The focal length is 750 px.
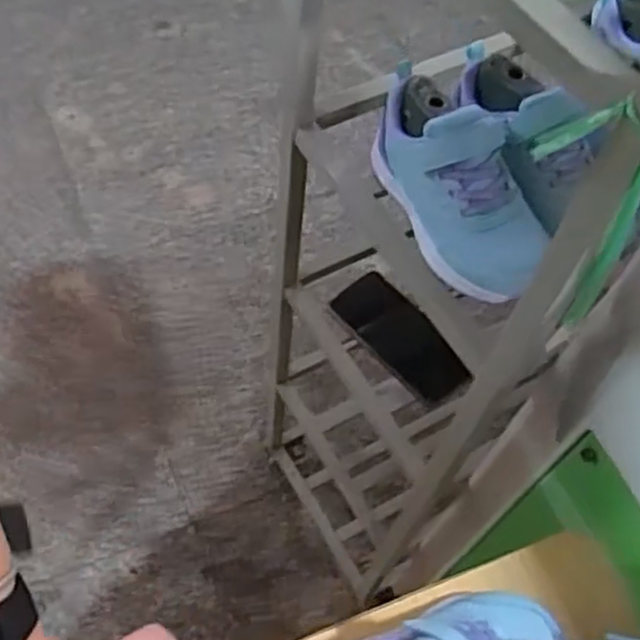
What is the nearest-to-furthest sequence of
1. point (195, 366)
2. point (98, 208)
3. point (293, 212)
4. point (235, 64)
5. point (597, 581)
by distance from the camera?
point (597, 581), point (293, 212), point (195, 366), point (98, 208), point (235, 64)

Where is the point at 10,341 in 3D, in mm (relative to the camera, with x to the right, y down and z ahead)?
(-631, 45, 1498)

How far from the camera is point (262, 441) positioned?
4.496 feet

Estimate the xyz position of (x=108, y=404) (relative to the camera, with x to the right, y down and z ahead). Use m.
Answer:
(-0.400, 0.160, 1.393)

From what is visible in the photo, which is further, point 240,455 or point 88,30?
point 88,30

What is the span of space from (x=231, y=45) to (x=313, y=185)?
0.570 m

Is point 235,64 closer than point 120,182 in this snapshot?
No

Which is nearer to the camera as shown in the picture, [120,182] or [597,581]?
[597,581]

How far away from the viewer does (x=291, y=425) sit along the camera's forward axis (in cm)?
126.6

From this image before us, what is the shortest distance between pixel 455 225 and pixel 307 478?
0.791m

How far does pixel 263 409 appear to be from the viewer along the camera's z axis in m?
1.414

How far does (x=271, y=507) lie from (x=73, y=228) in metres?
0.797

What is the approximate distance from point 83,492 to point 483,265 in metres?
1.005

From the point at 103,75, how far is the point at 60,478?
1.087 m

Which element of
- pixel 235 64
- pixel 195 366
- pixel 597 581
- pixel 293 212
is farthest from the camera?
pixel 235 64

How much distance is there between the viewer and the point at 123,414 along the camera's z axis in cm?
139.0

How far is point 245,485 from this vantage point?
4.398 feet

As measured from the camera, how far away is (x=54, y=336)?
59.36 inches

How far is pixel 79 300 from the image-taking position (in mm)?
1506

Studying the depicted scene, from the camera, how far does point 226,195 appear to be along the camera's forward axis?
170.3 centimetres

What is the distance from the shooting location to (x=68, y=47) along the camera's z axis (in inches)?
75.82

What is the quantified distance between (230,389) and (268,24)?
3.514 feet

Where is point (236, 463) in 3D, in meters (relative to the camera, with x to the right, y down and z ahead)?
(-0.154, 0.263, 1.362)
